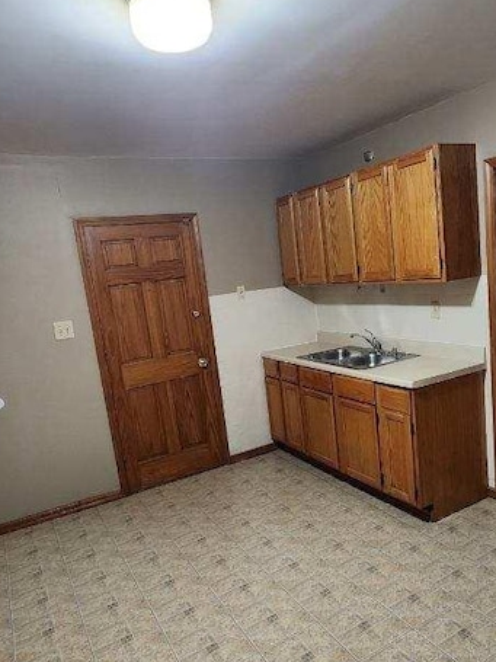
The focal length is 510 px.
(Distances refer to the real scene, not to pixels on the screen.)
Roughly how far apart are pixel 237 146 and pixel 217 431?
2.27 metres

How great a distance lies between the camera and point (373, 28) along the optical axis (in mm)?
2079

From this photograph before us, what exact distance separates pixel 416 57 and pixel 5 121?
7.08 ft

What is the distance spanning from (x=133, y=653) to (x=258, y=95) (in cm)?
281

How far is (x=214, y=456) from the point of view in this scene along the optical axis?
429 cm

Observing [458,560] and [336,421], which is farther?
[336,421]

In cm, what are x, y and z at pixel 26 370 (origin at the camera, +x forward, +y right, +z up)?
(369, -152, -29)

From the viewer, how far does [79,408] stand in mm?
3833

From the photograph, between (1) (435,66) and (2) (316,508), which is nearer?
(1) (435,66)

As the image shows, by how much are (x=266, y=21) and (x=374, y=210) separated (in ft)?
5.17

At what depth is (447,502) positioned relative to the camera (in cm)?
295

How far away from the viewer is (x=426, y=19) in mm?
2023

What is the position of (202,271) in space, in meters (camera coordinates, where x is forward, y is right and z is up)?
(4.17, -0.34, 0.47)

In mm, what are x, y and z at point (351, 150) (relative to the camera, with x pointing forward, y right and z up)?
(3879, 803, 1357)

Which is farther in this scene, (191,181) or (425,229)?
(191,181)

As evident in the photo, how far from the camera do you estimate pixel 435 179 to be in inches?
111

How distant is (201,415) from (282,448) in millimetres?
823

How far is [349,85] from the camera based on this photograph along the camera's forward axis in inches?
107

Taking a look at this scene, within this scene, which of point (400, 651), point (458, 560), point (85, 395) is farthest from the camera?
point (85, 395)

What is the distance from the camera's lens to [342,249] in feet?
12.0

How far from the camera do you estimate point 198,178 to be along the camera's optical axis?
4131 millimetres

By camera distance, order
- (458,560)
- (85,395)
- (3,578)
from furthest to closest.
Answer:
1. (85,395)
2. (3,578)
3. (458,560)

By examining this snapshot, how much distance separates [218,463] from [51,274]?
198 cm
